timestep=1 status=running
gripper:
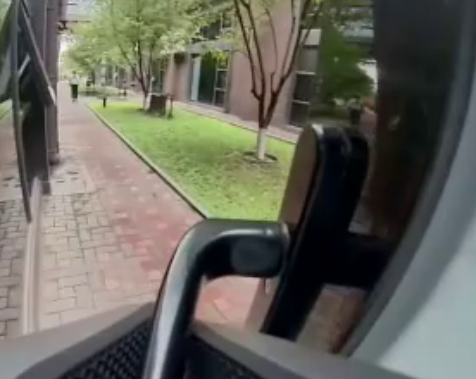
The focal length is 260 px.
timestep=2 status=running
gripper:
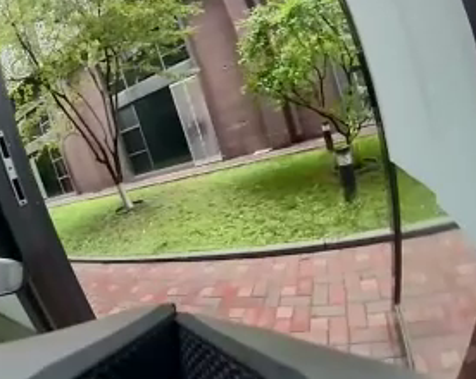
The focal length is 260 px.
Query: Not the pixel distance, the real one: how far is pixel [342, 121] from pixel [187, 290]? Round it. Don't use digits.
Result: Two hundred seventy-five centimetres.
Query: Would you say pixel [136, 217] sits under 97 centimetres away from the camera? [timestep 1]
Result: No.
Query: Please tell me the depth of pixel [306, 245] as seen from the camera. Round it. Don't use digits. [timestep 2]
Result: Two hundred centimetres.
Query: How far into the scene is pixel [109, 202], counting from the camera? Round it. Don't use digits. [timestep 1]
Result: Two hundred thirty-eight centimetres.
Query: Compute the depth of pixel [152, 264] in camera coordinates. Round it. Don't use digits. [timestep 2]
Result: Two hundred thirty-eight centimetres.
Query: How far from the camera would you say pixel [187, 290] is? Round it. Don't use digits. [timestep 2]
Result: One hundred eighty-seven centimetres.
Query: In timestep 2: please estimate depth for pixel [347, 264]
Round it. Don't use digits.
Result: One hundred seventy-one centimetres.
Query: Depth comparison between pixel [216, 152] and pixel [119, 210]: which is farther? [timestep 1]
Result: Pixel [216, 152].
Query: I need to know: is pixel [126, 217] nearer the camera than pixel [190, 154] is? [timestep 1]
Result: Yes.
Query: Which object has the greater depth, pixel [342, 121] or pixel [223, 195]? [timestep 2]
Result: Pixel [223, 195].
